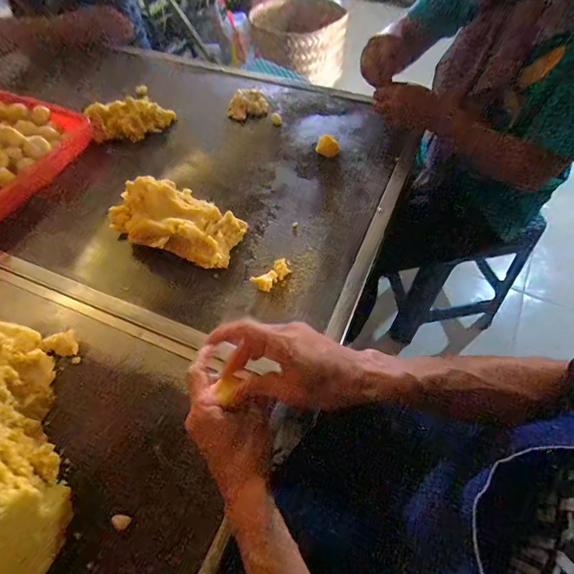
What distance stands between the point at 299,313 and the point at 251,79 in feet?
1.818

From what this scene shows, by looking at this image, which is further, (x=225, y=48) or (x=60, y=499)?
(x=225, y=48)

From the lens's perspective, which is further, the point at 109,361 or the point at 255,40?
the point at 255,40

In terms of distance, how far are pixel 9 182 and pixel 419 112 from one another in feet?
2.258

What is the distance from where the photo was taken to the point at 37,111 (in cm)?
66.0

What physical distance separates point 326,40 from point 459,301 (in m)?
1.237

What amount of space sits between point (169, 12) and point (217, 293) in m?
1.784

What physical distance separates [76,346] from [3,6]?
3.281ft

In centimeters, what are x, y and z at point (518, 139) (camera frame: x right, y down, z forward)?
(41.6, -26.4, 66.7)

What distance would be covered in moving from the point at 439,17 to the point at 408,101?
377 millimetres

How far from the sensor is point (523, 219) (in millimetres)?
857

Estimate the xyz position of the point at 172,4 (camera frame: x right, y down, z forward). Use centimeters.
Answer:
(-51.7, -127.9, 168.3)

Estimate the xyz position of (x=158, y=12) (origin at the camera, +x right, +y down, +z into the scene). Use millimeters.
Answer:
(-597, -1270, 1722)

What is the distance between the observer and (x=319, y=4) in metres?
1.850

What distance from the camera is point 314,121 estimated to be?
69.5cm

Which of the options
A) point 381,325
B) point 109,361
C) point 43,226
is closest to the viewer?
point 109,361

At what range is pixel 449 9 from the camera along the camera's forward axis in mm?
816

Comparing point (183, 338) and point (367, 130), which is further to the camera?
point (367, 130)

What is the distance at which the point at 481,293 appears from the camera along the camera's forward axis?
124.3 cm

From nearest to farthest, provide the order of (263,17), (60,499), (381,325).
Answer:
(60,499), (381,325), (263,17)

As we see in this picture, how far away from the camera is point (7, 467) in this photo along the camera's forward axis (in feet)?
1.075

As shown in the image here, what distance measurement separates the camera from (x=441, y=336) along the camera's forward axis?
1.268 m

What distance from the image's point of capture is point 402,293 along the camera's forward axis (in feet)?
3.938
